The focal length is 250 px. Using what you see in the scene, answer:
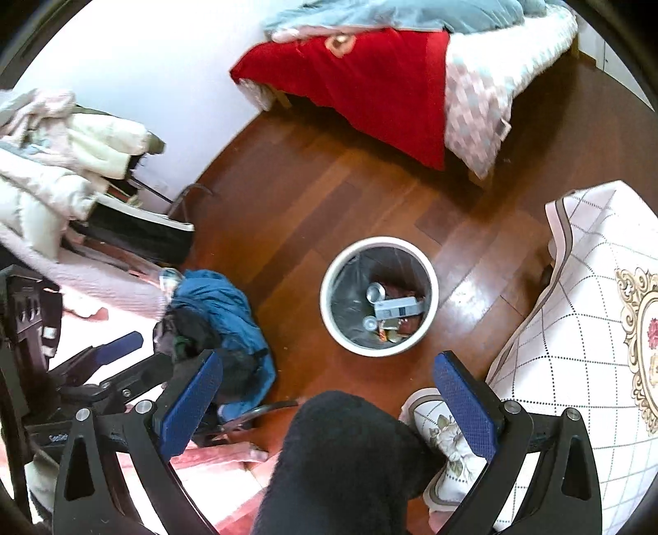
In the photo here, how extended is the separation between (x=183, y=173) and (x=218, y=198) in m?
0.390

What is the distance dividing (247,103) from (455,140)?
1413 mm

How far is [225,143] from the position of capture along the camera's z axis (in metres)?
1.443

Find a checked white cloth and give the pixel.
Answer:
(576,329)

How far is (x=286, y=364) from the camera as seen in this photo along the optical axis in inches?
32.55

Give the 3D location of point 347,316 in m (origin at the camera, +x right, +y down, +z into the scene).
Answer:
(0.049, 0.087, 0.594)

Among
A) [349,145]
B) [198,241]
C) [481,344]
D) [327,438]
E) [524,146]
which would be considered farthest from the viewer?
[198,241]

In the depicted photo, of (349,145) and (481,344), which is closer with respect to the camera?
(481,344)

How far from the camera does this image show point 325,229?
3.053 feet

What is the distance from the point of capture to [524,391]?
0.204 metres

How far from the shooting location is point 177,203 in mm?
1351

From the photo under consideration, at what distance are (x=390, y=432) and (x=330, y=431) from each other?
8.2 cm

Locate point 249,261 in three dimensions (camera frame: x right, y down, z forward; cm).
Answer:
(-32.8, -7.7, 105.2)

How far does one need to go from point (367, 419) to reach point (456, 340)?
451 millimetres

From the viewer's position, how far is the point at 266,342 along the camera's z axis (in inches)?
34.90

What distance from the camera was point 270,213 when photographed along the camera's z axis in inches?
42.97

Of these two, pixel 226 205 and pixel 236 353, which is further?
pixel 226 205

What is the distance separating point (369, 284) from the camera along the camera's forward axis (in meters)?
0.647
